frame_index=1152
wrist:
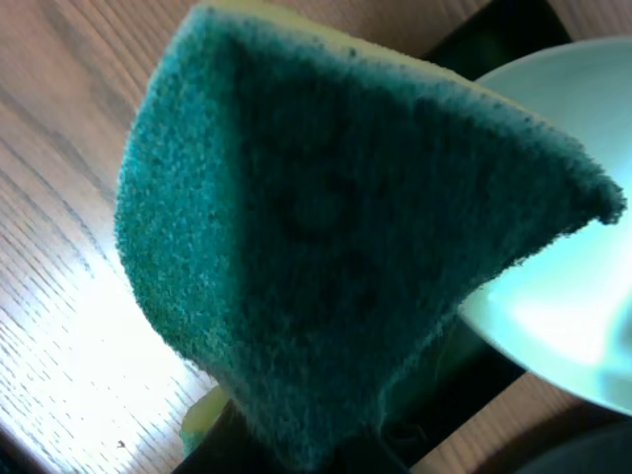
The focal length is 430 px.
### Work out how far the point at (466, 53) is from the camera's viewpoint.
around 0.273 m

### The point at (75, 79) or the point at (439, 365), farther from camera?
the point at (439, 365)

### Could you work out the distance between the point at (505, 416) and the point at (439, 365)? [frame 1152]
around 0.068 m

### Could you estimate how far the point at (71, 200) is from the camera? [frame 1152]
around 0.246 m

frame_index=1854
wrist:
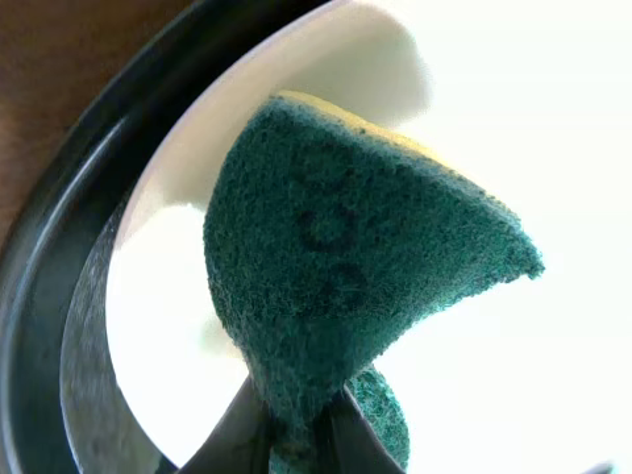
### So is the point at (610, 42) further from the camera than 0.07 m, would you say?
yes

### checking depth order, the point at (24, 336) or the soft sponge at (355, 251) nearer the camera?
the soft sponge at (355, 251)

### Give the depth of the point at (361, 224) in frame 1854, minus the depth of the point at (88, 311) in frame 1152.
-0.175 m

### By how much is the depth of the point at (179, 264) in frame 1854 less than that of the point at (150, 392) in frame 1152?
0.155 m

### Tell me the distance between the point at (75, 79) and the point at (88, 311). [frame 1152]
around 0.138 m

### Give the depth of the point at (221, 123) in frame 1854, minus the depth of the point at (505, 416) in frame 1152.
-0.216 m

